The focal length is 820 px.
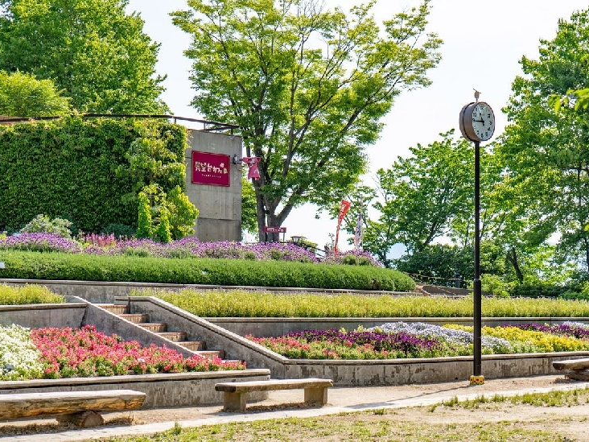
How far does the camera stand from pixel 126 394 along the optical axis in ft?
31.5

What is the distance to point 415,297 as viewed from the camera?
22.8 m

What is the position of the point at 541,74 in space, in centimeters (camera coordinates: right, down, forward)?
(1156, -686, 3824)

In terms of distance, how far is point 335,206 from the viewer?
45070 mm

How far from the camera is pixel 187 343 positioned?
1474cm

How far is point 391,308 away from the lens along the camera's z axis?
1941 cm

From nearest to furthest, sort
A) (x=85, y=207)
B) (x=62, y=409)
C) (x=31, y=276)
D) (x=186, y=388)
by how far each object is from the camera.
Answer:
(x=62, y=409), (x=186, y=388), (x=31, y=276), (x=85, y=207)

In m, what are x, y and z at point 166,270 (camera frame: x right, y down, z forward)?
(-3.08, 1.19, 19.82)

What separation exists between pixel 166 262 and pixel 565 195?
23.4m

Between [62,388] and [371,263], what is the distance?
61.1 feet

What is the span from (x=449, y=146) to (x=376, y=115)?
10.2 meters

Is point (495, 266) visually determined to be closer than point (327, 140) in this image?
No

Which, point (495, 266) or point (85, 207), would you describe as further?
point (495, 266)

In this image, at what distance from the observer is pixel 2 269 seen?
57.2ft

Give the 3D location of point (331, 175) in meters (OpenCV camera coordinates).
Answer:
(1.71, -2.10, 38.23)

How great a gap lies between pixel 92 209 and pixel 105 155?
184 centimetres

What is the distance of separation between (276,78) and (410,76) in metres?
6.30

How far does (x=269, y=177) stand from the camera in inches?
1564

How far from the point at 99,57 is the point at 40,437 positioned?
39.2 metres

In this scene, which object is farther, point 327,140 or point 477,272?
point 327,140

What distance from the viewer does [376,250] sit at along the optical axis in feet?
160

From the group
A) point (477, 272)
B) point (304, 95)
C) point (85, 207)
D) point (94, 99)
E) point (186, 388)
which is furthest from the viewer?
point (94, 99)

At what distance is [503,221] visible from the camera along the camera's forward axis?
46768 mm
